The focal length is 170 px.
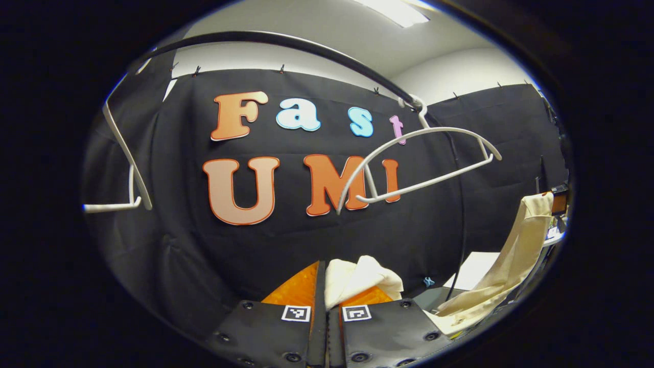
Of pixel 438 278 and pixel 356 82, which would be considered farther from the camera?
pixel 356 82

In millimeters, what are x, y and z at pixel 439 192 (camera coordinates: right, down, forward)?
(894, 57, 1066)

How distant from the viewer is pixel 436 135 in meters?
1.137

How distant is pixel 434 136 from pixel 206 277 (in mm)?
1915

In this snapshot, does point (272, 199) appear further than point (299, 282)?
Yes

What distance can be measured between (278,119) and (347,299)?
2.568 feet

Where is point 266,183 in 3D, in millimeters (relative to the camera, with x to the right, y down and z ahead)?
(-238, -11, 622)

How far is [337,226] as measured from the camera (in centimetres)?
73.3

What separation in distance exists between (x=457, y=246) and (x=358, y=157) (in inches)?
51.58

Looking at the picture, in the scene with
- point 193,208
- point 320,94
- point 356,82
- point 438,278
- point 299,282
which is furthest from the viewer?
point 356,82

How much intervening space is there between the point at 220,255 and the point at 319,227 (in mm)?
474

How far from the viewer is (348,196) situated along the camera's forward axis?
757 mm

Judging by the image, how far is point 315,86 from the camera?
81.7cm

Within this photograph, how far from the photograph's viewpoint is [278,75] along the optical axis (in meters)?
0.728

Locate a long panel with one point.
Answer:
(516,255)

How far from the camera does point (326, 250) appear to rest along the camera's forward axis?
0.701m

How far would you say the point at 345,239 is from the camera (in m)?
0.740

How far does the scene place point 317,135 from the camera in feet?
2.463
